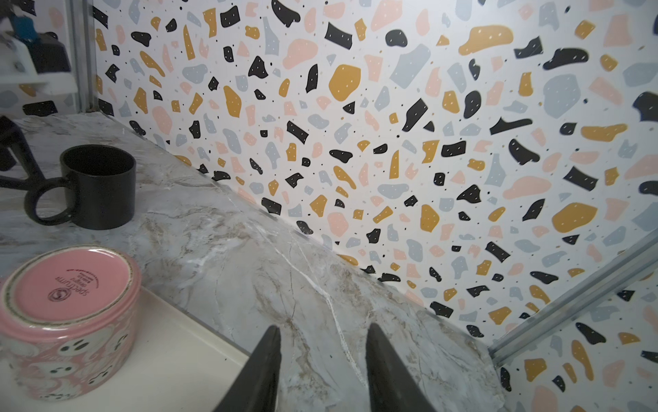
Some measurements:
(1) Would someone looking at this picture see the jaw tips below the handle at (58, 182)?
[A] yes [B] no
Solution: [A] yes
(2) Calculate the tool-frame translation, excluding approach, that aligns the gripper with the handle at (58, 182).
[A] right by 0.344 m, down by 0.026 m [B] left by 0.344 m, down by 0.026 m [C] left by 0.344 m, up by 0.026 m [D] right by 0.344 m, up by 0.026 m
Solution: [B] left by 0.344 m, down by 0.026 m
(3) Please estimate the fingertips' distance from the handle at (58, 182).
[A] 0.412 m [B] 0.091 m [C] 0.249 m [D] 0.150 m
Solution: [A] 0.412 m
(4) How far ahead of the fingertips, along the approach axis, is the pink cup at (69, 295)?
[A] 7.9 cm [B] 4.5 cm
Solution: [A] 7.9 cm
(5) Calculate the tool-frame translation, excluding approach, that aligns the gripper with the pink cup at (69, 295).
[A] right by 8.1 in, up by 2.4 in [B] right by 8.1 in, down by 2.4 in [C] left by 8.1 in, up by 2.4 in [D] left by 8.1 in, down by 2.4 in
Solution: [D] left by 8.1 in, down by 2.4 in
